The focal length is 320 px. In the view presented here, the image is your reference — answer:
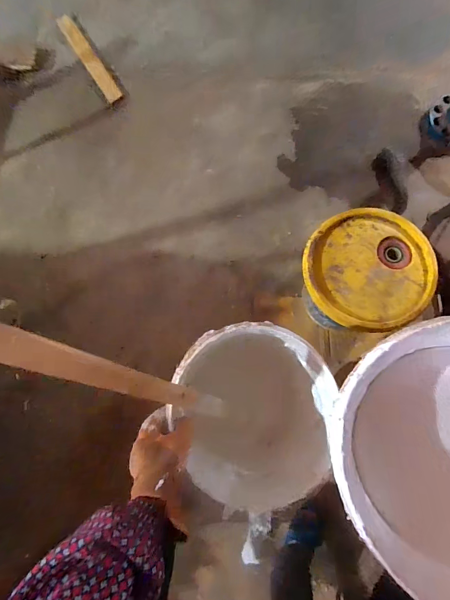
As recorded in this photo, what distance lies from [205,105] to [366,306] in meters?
0.95

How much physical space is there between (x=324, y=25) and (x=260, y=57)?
0.26m

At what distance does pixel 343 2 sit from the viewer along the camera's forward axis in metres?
1.20

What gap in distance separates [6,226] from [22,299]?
0.934ft

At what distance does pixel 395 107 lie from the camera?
1217 millimetres

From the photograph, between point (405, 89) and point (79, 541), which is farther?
point (405, 89)

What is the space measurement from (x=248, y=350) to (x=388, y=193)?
2.545ft

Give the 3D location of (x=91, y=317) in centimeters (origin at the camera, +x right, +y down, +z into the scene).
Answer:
(-47.8, 6.3, 113.5)

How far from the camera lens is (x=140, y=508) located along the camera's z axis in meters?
0.36

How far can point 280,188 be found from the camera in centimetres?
115.8

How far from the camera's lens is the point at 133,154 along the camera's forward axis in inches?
48.34

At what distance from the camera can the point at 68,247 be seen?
1.16 meters

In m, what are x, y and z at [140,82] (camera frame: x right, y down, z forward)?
(-0.333, -0.855, 1.251)

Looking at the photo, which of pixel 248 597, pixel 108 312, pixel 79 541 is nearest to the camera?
pixel 79 541

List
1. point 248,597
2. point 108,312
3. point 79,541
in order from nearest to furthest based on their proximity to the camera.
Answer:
point 79,541 < point 248,597 < point 108,312

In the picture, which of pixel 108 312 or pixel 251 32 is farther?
pixel 251 32

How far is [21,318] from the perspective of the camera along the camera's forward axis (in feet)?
3.59

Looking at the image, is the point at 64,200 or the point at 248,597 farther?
the point at 64,200

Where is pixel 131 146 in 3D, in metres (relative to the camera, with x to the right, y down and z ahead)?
(-0.363, -0.593, 1.230)

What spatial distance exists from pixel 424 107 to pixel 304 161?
1.511 feet

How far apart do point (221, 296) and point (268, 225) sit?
0.30 metres

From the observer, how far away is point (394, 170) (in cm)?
107.0

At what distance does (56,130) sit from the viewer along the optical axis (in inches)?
49.74
